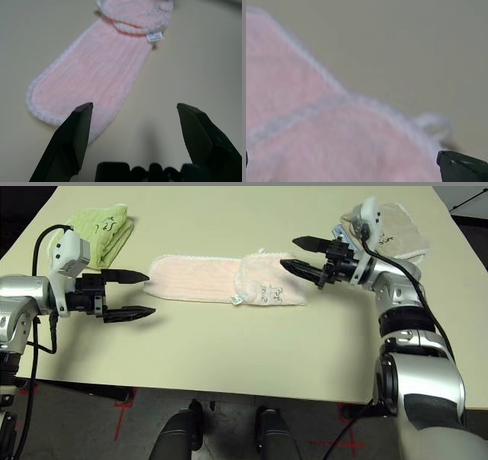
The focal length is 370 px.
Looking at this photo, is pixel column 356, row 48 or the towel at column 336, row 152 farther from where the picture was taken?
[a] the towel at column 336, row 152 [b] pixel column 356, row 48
b
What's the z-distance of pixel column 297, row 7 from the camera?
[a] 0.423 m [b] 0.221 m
a
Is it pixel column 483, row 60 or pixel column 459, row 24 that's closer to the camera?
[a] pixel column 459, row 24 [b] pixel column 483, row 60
b
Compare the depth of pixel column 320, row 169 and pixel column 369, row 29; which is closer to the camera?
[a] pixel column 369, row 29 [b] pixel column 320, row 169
b
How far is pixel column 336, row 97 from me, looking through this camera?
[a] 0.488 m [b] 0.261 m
b
